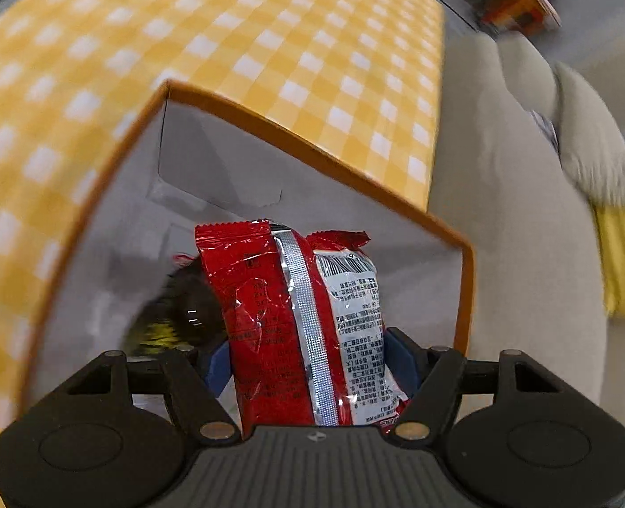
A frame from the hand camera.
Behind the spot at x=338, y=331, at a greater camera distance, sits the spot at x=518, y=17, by 152.0 cm.
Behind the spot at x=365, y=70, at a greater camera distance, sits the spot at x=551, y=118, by 31.8 cm.
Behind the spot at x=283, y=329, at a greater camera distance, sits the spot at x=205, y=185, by 10.3 cm.
